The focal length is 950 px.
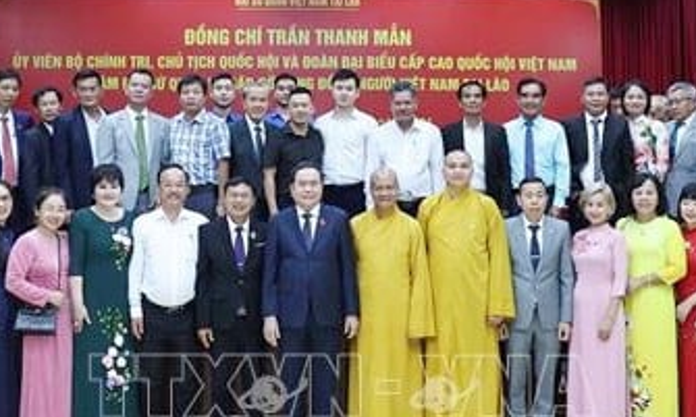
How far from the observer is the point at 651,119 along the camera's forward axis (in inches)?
252

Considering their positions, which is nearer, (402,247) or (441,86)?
(402,247)

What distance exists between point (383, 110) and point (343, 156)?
8.46ft

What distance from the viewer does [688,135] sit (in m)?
6.15

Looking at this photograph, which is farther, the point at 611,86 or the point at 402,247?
the point at 611,86

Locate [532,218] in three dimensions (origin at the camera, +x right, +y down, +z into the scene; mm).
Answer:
(1006, 56, 5153)

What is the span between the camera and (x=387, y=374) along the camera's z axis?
4982mm

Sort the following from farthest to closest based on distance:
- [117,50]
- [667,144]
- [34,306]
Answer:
[117,50] → [667,144] → [34,306]

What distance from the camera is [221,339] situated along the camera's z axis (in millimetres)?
5020

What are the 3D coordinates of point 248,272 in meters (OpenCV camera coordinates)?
(-0.53, 0.34, 5.03)

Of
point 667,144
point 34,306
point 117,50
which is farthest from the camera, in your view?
point 117,50

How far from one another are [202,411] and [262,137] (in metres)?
1.67

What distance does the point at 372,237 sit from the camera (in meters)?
5.03

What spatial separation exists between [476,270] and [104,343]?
6.51ft

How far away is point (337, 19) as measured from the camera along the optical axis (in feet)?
27.2

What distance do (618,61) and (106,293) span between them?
6359 millimetres

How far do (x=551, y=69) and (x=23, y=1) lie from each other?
460 centimetres

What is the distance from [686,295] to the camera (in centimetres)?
504

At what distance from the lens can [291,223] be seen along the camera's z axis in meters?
4.94

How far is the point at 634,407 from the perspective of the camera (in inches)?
199

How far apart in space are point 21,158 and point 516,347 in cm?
317

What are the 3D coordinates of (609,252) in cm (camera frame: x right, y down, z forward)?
(139, 23, 503)

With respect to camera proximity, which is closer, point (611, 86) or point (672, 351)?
point (672, 351)
